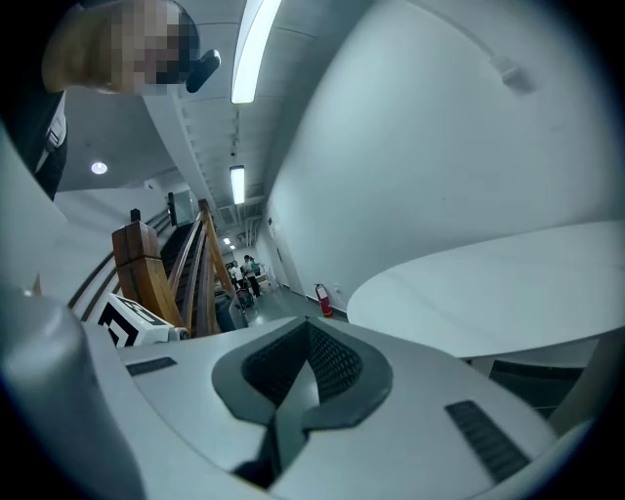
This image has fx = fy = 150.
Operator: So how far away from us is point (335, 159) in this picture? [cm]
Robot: I'd say 105.3 cm.
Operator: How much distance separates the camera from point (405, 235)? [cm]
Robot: Estimated at 76.1 cm.
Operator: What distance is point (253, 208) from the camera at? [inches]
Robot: Somewhere near 145.0 in.
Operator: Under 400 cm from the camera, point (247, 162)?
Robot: yep
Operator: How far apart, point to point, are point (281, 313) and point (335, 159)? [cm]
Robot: Estimated: 245.5 cm.
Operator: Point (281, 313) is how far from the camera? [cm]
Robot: That's 245.6 cm.
